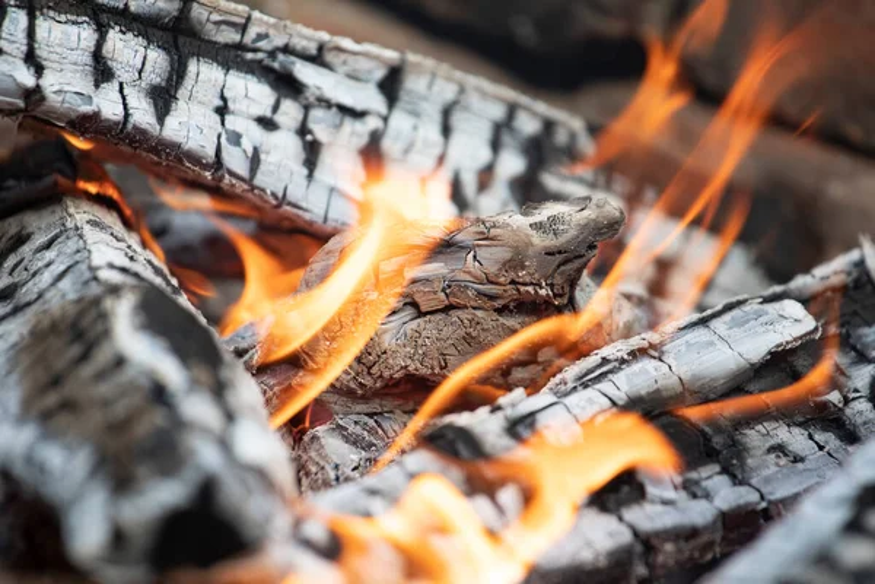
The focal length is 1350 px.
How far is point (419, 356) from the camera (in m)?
0.513
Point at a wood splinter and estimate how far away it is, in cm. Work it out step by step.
Location: (460, 307)
Edges: (264, 389), (623, 219)
Size in pixels = sqrt((623 - 264)^2 + (389 - 219)^2) = 397 px
True size: about 15.0 cm
Depth = focal length * true size / size in pixels = 1350 * 15.0 / 397 = 51.0 cm
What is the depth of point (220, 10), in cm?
56.3
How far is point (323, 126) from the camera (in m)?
0.591
